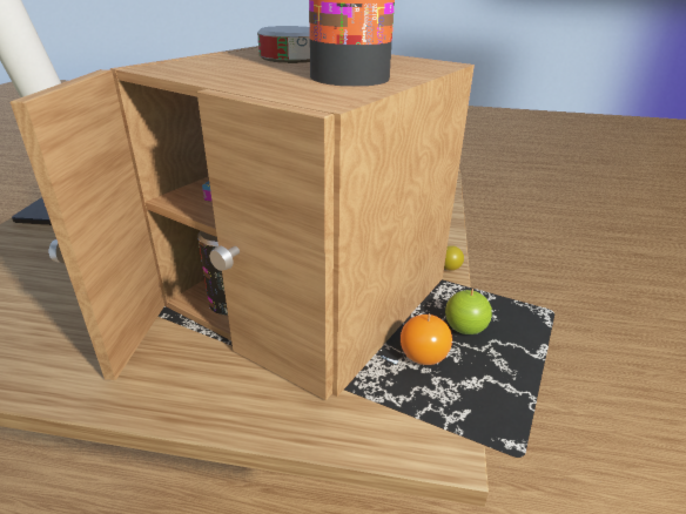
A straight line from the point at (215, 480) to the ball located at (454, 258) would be 36.8 in long.
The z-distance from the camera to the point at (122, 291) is 23.4 in.
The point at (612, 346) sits 69.2 in from the camera.
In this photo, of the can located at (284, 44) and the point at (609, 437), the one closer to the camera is the can located at (284, 44).
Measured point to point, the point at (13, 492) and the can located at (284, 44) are 53.0 in apart.
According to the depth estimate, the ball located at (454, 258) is 31.2 in from the camera.
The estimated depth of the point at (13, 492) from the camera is 49.2 in.
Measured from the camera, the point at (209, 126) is 18.7 in away.
